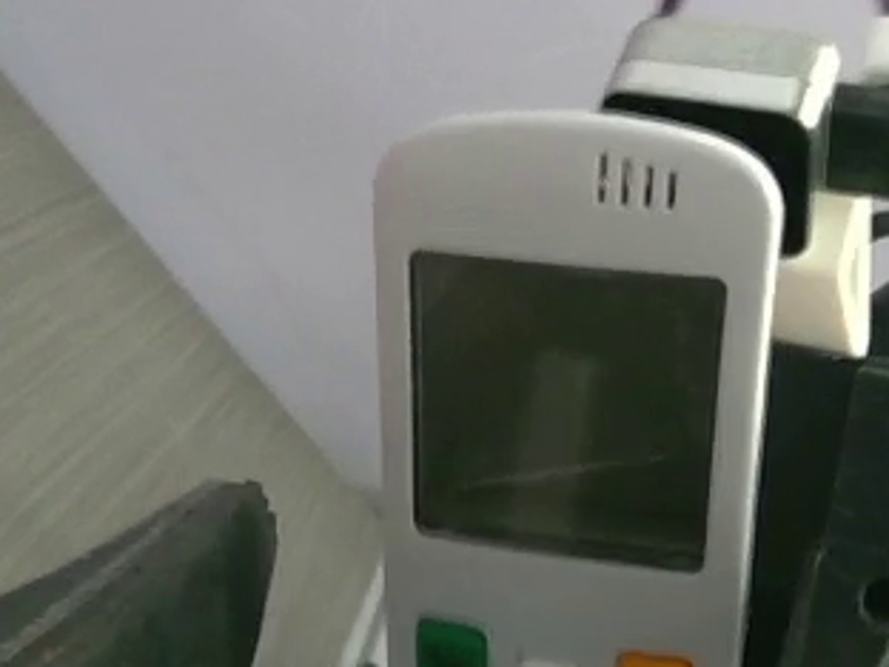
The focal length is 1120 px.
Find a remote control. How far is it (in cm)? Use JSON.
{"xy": [576, 263], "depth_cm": 12.8}
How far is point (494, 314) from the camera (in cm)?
13.1
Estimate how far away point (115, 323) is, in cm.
63.5
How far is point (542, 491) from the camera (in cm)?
13.7
